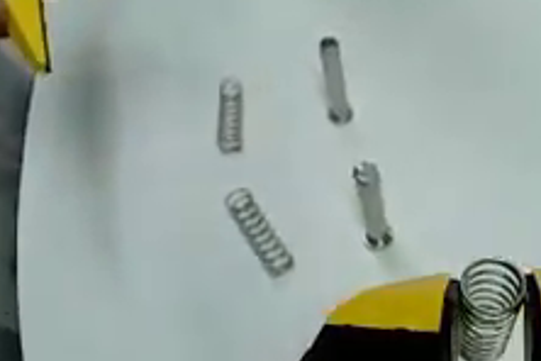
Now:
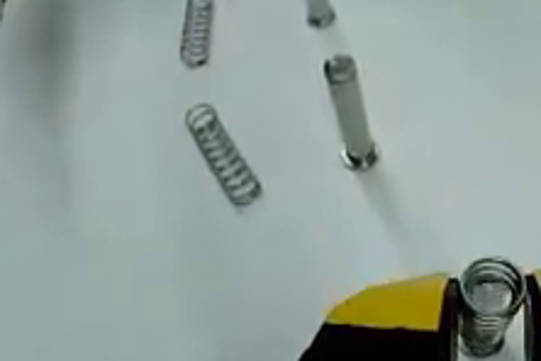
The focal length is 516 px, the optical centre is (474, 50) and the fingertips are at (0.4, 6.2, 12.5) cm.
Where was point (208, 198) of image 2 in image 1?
[246, 270]
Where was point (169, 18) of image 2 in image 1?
[204, 105]
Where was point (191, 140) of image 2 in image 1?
[230, 219]
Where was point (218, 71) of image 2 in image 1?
[249, 157]
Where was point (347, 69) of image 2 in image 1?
[371, 173]
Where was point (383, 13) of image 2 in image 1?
[396, 103]
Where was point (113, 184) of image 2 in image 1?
[159, 253]
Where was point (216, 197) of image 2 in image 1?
[254, 268]
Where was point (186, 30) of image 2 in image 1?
[220, 118]
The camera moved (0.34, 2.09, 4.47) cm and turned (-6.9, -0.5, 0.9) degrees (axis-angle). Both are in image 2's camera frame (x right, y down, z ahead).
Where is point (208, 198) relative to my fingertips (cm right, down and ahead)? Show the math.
Match in image 1: (246, 270)
Lens distortion: large, but it mostly cancels out here
Corrected for the turn = (246, 270) rotated by (6.9, 0.5, -0.9) degrees = (264, 202)
Shift in x = 264 - 208 = 56 px
Pixels from centre = 264 - 474 = -210 px
Depth = (focal length * move right - pixels from centre * move ahead) / shift = (516 * 0.34 - (-210) * 4.47) / 56 = (175.44 - (-938.7)) / 56 = 1114.14 / 56 = 19.9 cm
Right of the camera ~ -11.8 cm
Down from the camera ~ 6.5 cm
Offset = (right, down, depth) - fingertips = (-11.8, 6.5, 19.9) - (0.4, 6.2, 12.5) = (-12.2, 0.3, 7.4) cm
Between the fingers? no
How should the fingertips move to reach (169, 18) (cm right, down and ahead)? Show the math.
Match in image 1: (204, 105)
Lens distortion: too large to triangulate
Estimated depth ~ 27.0 cm
Right of the camera ~ -18.2 cm
Down from the camera ~ -1.9 cm
Offset = (right, down, depth) - fingertips = (-18.2, -1.9, 27.0) - (0.4, 6.2, 12.5) = (-18.6, -8.1, 14.5) cm
Between the fingers? no
